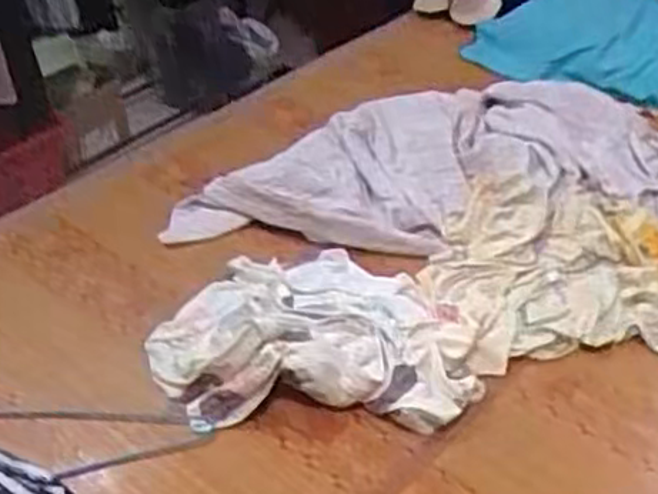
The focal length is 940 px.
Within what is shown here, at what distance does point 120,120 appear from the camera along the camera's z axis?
234.8cm

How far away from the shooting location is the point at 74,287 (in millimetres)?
1476

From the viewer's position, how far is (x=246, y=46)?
2330mm

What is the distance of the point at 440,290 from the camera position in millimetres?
1394

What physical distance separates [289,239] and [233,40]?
98.0 centimetres

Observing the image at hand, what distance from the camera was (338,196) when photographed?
1.572 m

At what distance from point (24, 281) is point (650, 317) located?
3.197ft

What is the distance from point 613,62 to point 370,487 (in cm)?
113.0

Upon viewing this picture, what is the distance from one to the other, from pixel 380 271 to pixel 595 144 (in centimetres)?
46.2

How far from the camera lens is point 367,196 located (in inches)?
63.41

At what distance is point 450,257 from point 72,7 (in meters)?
0.917

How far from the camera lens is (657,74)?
1905 mm

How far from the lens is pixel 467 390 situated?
126.9cm

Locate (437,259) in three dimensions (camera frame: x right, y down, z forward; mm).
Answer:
(173, 19, 1492)

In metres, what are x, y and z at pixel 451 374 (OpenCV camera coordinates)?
(0.171, 0.178, 1.297)

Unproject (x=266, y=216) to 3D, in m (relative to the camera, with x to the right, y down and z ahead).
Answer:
(-0.103, -0.051, 1.549)

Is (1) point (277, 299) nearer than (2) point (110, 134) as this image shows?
Yes

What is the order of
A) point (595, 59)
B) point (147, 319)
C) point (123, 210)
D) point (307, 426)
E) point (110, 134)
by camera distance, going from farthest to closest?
1. point (110, 134)
2. point (595, 59)
3. point (123, 210)
4. point (147, 319)
5. point (307, 426)

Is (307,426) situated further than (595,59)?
No

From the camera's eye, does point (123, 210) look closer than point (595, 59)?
Yes

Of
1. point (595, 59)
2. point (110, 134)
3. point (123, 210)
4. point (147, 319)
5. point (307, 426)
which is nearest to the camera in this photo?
point (307, 426)

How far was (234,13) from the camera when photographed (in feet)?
7.348

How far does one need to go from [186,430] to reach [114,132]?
1.248m
